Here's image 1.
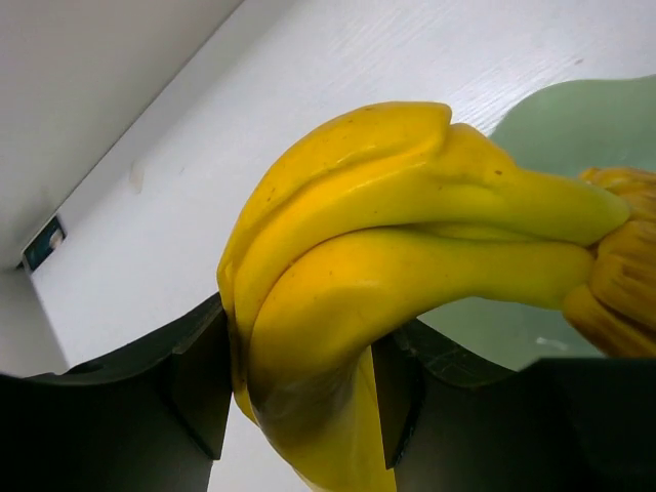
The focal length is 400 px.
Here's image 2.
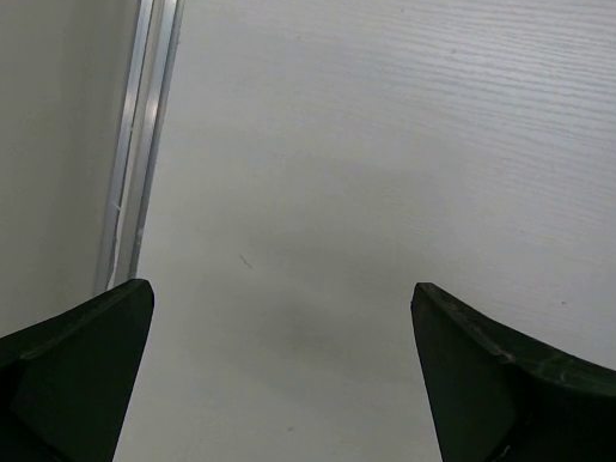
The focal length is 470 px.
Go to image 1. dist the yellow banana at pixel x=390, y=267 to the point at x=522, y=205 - 0.035 meters.
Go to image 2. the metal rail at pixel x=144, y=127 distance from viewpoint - 0.364 meters.
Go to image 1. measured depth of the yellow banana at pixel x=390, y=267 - 0.092 meters.
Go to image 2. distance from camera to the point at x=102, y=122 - 0.372 meters.
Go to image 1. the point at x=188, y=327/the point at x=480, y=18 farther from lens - The point at x=480, y=18.
